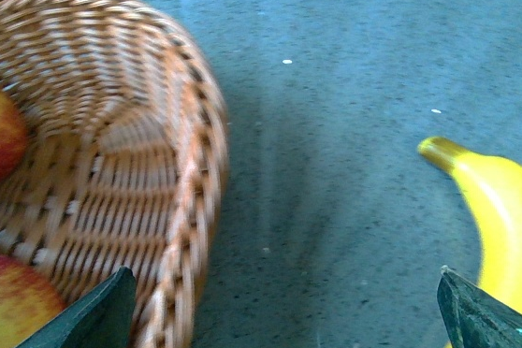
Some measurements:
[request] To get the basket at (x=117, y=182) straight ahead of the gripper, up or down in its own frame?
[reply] down
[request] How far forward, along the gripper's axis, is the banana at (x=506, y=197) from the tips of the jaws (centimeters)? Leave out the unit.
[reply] 10.1
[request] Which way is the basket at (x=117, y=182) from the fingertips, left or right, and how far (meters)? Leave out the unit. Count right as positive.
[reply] -0.091
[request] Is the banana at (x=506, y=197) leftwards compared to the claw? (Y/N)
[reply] N
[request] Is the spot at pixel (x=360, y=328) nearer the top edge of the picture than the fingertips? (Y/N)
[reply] N
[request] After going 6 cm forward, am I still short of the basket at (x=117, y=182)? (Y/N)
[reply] Y
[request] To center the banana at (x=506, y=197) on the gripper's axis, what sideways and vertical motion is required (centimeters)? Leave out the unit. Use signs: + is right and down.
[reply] [13.4, 3.1]
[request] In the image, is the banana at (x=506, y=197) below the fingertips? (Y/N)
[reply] N
